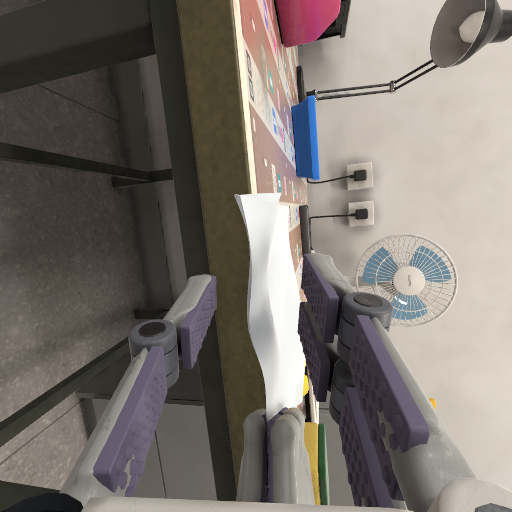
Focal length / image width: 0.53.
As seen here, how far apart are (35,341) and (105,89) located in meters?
0.938

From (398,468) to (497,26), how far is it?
82.5 centimetres

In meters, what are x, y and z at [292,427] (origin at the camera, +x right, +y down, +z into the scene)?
(0.016, 0.076, 0.125)

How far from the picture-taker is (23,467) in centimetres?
72.8

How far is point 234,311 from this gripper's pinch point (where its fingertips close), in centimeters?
7.4

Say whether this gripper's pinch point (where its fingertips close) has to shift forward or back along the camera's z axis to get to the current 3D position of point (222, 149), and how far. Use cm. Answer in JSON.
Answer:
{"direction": "forward", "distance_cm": 5.4}

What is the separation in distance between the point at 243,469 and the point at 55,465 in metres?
1.015

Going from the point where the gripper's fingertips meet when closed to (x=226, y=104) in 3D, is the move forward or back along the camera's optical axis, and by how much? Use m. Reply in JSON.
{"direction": "forward", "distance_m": 0.048}

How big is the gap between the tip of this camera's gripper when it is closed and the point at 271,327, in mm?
21

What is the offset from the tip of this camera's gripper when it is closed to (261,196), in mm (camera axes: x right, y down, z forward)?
(3, -65, 64)

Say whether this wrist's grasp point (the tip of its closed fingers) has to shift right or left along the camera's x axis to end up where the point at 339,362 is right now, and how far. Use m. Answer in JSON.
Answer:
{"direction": "right", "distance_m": 0.029}

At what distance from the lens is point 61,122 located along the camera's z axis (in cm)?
89.7

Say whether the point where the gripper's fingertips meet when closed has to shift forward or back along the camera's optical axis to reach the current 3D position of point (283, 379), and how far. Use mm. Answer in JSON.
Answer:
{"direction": "forward", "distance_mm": 43}

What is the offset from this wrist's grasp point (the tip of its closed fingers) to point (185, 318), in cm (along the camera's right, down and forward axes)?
(-2.6, -0.2, -2.5)

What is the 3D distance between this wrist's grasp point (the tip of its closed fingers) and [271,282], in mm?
42

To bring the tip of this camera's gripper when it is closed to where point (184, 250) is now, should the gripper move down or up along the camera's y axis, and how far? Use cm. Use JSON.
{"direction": "up", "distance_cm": 2.9}

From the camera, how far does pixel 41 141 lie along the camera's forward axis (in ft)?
2.718

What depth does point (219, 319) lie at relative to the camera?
0.665 ft

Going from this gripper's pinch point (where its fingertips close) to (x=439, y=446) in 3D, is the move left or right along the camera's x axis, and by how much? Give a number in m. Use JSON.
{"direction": "right", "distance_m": 0.030}

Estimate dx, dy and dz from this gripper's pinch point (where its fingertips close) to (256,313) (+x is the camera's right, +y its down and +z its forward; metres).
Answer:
(-0.001, 0.002, 0.000)
